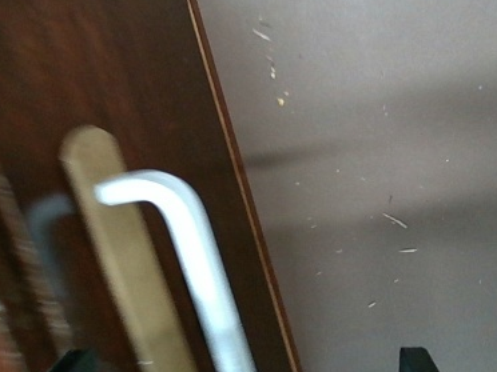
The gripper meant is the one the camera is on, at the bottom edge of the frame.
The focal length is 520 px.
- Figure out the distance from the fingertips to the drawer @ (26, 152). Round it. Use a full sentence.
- The distance separating the drawer @ (26, 152) from the fingertips is 4 in.
